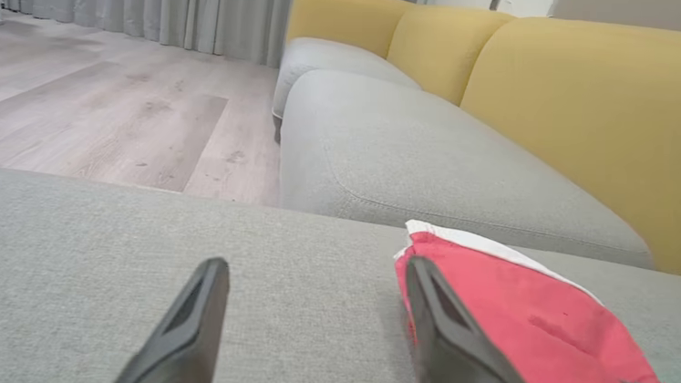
Guess how far point (x=503, y=260) is from the lens.
29 cm
Is point (x=242, y=25) located more distant from the camera compared to the wooden floor at (x=4, y=89)? Yes or no?
Yes
how far apart point (x=242, y=25) and the wooden floor at (x=4, y=89)
207 cm
